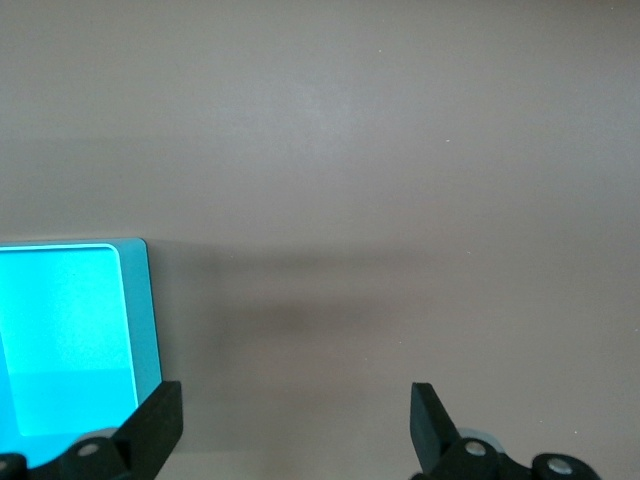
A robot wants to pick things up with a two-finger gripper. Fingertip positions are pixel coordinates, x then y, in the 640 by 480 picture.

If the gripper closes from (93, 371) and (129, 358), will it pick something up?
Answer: No

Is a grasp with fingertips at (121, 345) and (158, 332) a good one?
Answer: Yes

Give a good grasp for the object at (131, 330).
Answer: [[116, 309], [155, 308]]

